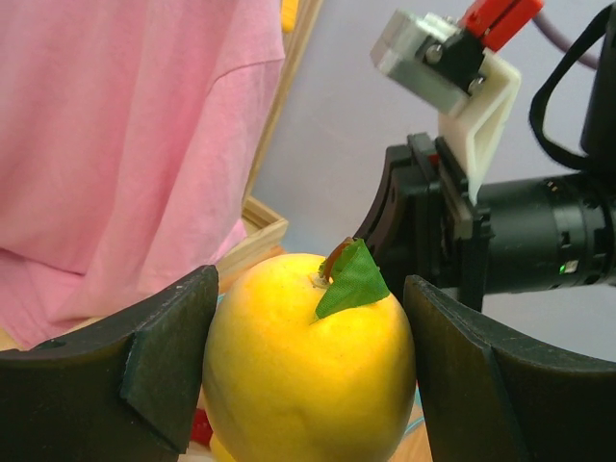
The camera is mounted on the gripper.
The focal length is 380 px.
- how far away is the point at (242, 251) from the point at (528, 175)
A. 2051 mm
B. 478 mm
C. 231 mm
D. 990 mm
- B
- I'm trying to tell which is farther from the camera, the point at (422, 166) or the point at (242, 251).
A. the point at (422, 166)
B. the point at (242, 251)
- B
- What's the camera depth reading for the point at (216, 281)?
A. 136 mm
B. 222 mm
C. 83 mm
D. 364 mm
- A
